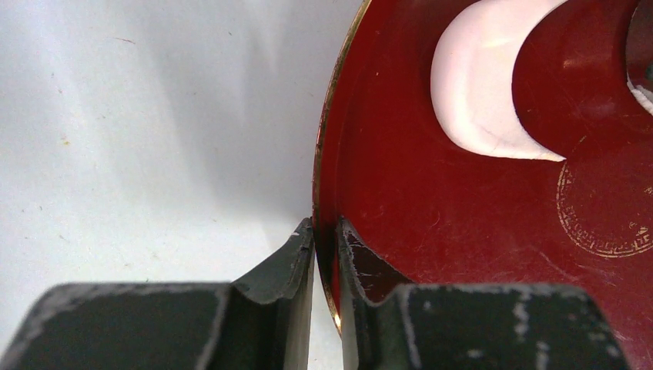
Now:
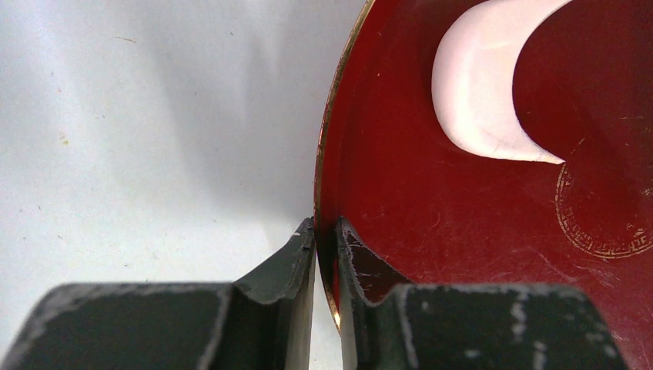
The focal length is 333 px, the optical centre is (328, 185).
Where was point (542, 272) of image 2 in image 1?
[544, 271]
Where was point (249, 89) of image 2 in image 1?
[248, 88]
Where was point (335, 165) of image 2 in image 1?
[334, 164]
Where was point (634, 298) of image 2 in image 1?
[638, 298]
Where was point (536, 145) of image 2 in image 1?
[536, 143]
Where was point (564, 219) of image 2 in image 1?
[566, 217]
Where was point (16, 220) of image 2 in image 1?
[18, 221]
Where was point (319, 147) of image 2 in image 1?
[318, 146]
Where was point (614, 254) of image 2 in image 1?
[617, 253]
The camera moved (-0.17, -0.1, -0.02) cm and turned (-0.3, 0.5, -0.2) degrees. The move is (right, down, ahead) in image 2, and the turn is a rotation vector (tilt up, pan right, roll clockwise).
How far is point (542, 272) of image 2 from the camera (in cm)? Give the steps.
Same point in image 1: (544, 271)
Lens distortion: small
Without the rotation = (544, 271) rotated by (0.3, -0.5, 0.2) degrees = (539, 269)
Shift in x = 539 − 542 = -3 px, too small to triangulate
Depth ≈ 16.2 cm
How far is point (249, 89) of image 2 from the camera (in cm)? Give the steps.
Same point in image 1: (248, 88)
Lens distortion: small
Without the rotation = (248, 88) rotated by (0.3, -0.5, 0.2) degrees = (245, 86)
Shift in x = 245 − 249 = -4 px, too small to triangulate
Depth ≈ 14.3 cm
